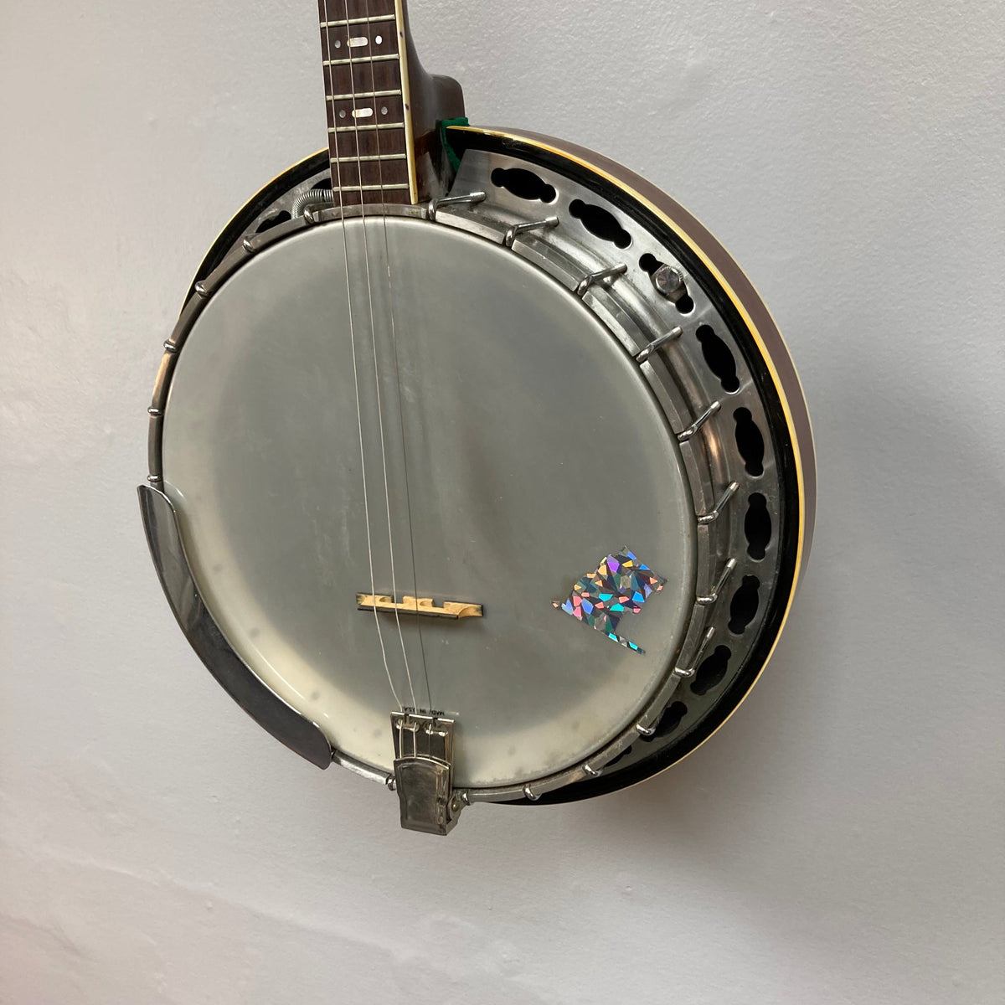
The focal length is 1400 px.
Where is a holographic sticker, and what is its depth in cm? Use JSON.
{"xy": [613, 594], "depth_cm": 68.7}
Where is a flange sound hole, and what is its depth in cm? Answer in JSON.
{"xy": [757, 527], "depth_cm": 68.7}
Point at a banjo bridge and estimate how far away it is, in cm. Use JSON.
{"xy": [419, 606], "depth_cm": 73.1}
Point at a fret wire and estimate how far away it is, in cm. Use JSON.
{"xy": [373, 187], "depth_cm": 67.8}
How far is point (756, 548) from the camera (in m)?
0.68
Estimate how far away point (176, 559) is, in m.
0.79
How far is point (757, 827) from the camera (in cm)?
86.2
